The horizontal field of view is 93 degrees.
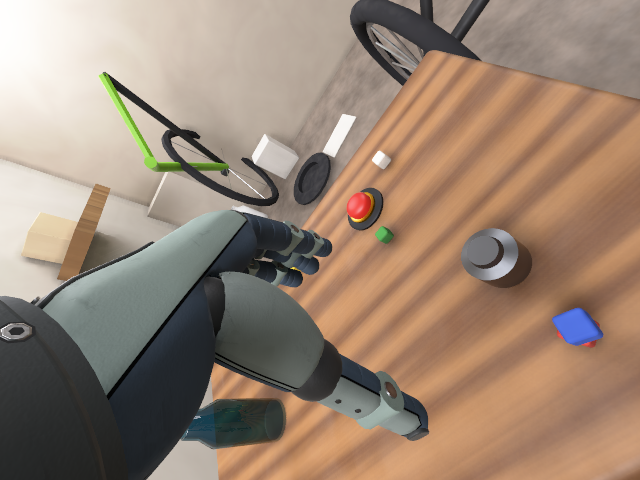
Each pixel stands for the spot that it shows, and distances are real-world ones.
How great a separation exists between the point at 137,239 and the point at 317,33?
1.997m

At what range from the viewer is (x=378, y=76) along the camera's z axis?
76.98 inches

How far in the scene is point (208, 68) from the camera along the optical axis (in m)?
2.115

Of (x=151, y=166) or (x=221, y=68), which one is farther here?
(x=221, y=68)

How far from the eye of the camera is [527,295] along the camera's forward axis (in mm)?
266

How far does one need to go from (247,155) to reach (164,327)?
8.847 feet

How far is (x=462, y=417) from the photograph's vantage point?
0.907 feet

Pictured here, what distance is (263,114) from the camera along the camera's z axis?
7.956 ft

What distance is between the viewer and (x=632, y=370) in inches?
8.11

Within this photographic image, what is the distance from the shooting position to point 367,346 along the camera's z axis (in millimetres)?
381

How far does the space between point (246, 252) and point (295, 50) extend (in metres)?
2.549

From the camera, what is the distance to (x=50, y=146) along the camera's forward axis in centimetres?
208.6

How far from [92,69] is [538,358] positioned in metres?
2.607

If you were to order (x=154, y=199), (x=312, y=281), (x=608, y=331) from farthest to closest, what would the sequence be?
(x=154, y=199) → (x=312, y=281) → (x=608, y=331)

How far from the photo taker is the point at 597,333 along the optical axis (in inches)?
7.74

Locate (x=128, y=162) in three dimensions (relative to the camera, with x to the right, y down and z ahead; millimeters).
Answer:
(-1465, -593, 2310)

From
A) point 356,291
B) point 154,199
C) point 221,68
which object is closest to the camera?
point 356,291

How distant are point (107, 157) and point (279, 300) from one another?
2741 millimetres

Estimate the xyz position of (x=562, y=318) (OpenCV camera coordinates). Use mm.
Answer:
(170, 55, 211)

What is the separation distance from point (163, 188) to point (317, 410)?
7.851 feet

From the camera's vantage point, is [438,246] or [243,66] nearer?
[438,246]

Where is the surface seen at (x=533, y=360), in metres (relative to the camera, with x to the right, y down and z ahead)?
(0.176, 0.099, 0.249)
